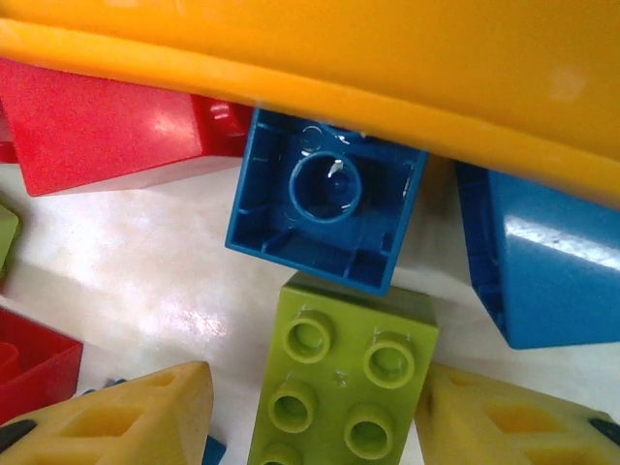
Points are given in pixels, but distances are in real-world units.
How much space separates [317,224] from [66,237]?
79mm

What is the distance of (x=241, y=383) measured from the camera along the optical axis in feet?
0.34

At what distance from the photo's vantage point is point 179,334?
10.7 centimetres

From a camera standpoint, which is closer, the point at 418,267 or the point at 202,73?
the point at 202,73

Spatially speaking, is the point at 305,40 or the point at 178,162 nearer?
the point at 305,40

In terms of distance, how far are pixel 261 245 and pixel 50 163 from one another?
1.63 inches

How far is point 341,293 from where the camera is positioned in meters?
0.08

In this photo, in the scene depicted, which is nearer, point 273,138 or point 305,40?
point 305,40

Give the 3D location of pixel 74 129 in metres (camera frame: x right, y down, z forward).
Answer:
(-0.042, -0.019, 0.067)

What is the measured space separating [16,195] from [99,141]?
67mm

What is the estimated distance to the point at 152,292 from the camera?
0.11 metres

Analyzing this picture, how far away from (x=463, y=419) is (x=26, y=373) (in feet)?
0.35

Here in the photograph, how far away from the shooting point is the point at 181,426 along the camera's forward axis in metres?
0.07

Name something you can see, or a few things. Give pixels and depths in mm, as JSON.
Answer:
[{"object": "lime green lego", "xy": [344, 383], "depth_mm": 74}, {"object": "desk", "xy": [146, 272], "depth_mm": 105}, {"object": "yellow-orange container", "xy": [387, 58], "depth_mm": 42}, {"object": "upturned blue lego", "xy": [329, 199], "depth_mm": 76}]

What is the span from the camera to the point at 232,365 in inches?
4.12

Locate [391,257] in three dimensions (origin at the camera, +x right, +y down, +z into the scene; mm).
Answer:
(14, 4, 67)

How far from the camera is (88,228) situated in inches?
4.22

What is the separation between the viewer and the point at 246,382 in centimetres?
10.4
